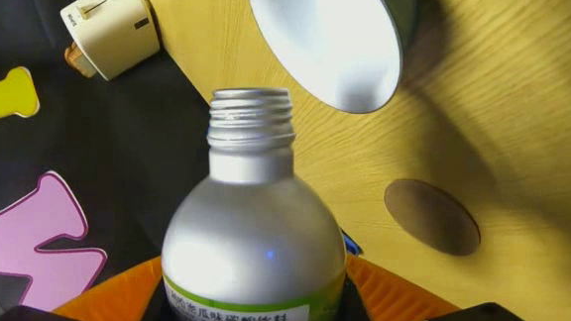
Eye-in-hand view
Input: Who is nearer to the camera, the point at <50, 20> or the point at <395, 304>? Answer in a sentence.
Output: Between the point at <50, 20> and the point at <395, 304>, the one that comes first in depth is the point at <395, 304>.
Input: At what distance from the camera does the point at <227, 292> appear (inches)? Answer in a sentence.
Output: The distance from the camera to the point at <227, 292> is 3.4 in.
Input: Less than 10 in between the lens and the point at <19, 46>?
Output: no
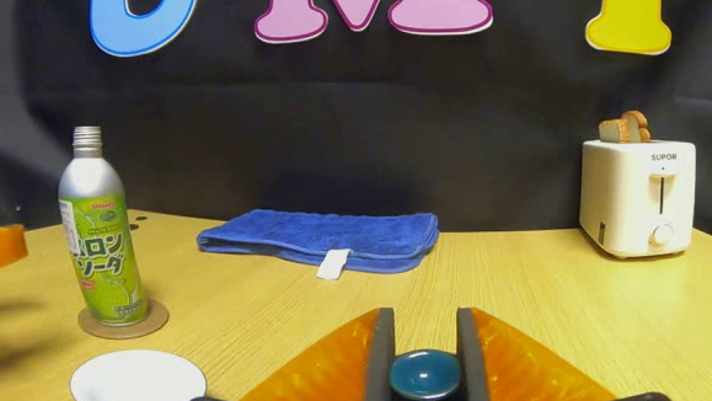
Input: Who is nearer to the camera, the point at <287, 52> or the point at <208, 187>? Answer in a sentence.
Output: Between the point at <287, 52> and the point at <208, 187>, the one that comes first in depth is the point at <287, 52>.
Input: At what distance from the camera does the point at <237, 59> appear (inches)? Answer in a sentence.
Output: The distance from the camera to the point at <237, 59> is 24.3 in.
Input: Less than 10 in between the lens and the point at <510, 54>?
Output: no
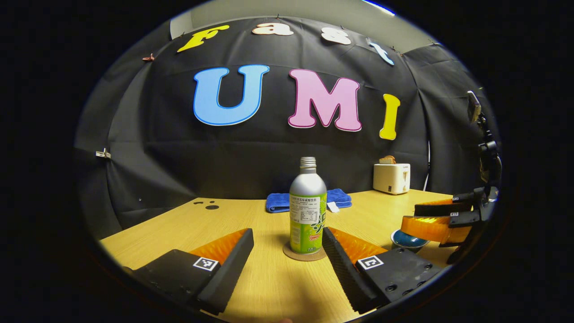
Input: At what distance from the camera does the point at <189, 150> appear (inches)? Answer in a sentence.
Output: The distance from the camera to the point at <189, 150> is 19.3 in.
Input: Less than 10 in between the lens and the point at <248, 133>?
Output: no
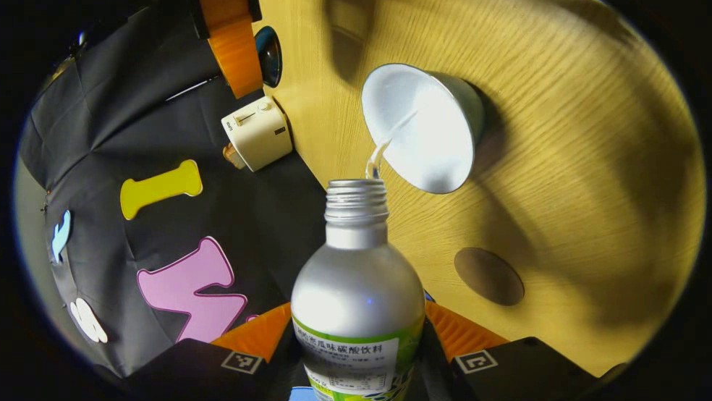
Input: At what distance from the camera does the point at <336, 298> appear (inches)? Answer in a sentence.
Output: The distance from the camera to the point at <336, 298> is 3.2 in.
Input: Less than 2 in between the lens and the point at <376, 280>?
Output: no
